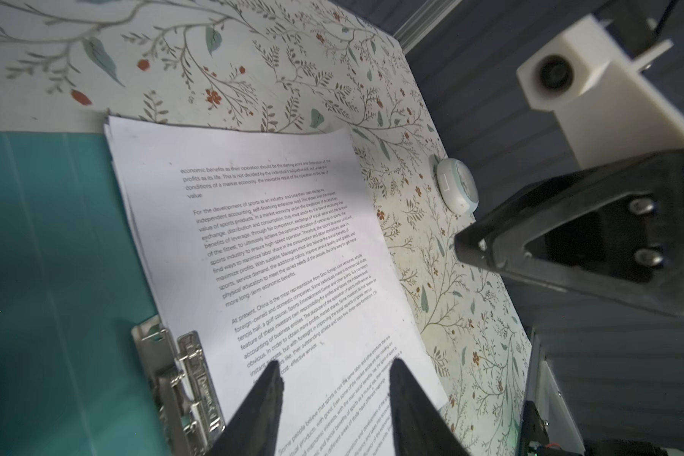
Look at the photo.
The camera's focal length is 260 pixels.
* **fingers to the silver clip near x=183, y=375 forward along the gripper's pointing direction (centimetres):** 3
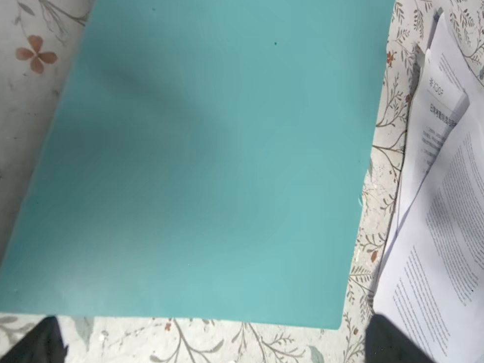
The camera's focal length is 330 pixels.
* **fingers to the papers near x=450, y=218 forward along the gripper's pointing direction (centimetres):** 25
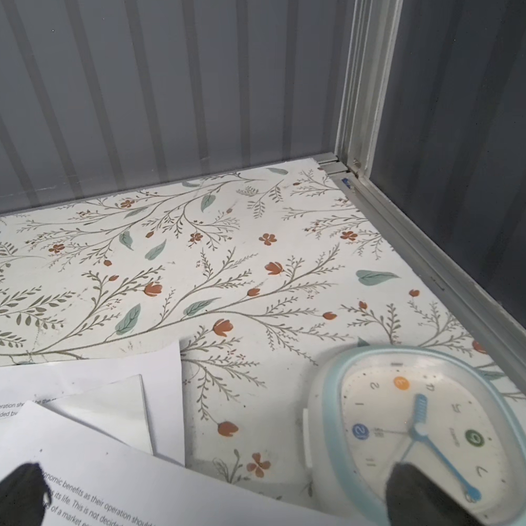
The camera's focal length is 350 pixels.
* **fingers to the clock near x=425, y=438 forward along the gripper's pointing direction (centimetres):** 5
